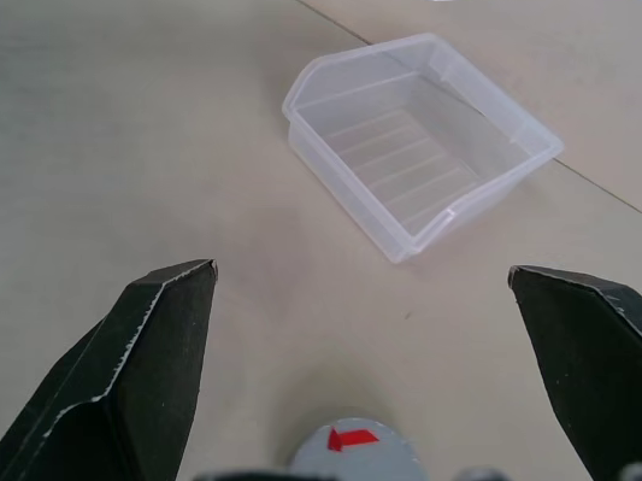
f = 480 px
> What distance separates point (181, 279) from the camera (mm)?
Point (181, 279) sits about 83 mm away.
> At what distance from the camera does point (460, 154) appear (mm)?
The camera is 302 mm from point (460, 154).
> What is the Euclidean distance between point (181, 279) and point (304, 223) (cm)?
I'd say 15.6 cm.
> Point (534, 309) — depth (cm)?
I'd estimate 9.3 cm.
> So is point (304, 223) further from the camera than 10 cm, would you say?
yep
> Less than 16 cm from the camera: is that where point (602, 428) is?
yep
